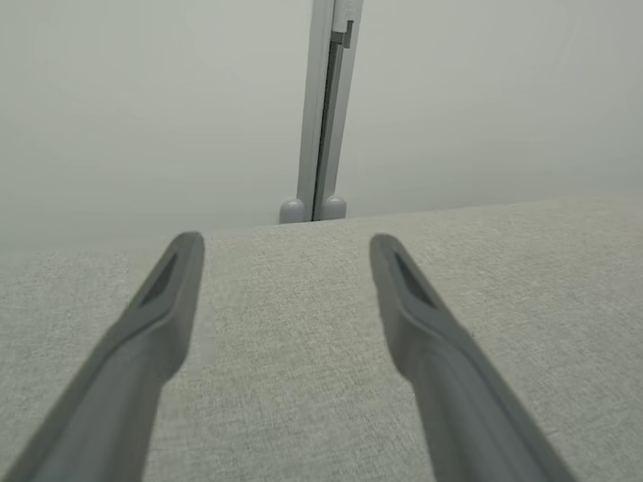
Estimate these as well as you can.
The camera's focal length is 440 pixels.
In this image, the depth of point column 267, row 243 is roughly 13.5 in.
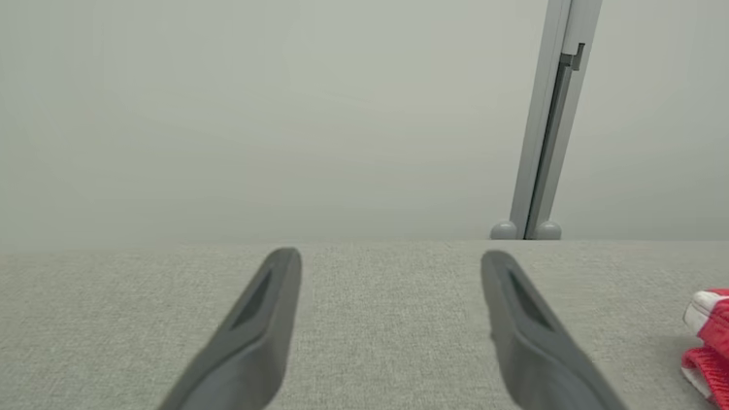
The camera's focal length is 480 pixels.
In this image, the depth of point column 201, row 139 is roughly 25.7 in.
